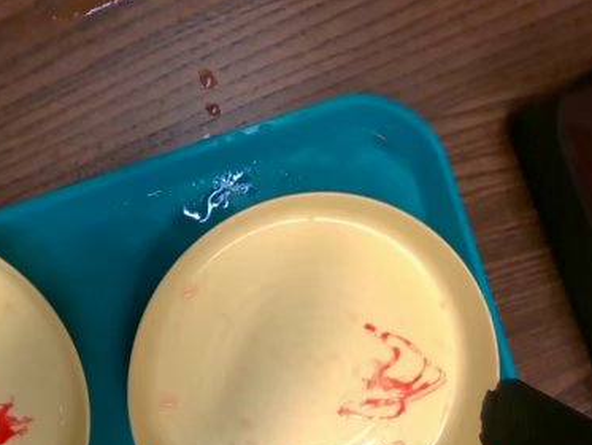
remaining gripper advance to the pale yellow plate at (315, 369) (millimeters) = 137
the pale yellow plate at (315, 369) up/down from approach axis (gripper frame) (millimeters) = down 117
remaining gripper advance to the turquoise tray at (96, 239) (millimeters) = 155
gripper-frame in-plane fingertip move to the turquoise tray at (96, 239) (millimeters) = left 70, down 50
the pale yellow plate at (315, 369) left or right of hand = right
